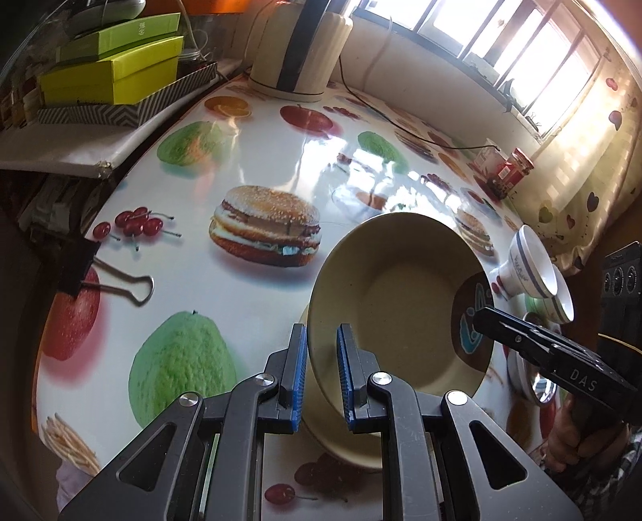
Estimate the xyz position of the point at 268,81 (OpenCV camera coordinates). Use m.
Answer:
(-0.084, -0.307, 0.312)

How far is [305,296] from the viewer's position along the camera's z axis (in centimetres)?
18.2

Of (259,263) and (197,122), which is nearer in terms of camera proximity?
(259,263)

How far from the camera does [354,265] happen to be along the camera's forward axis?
0.137 metres

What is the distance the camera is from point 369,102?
18.59 inches

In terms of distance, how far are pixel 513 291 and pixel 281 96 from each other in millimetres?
474

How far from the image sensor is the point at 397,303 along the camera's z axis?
149mm

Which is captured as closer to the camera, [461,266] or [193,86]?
[461,266]

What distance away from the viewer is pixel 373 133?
36.8 cm

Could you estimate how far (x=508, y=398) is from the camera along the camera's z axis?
0.196m

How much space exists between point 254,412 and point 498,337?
157 mm

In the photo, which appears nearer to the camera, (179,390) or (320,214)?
(179,390)

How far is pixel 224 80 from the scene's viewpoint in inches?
14.59

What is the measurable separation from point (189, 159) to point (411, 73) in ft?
1.908

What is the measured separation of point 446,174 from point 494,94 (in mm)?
403

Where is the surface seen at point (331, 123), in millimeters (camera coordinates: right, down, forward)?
(19, -226, 336)

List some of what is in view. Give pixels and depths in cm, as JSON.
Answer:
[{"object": "tilted beige plate", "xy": [395, 304], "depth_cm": 14.8}]

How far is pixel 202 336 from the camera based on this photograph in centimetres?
14.4
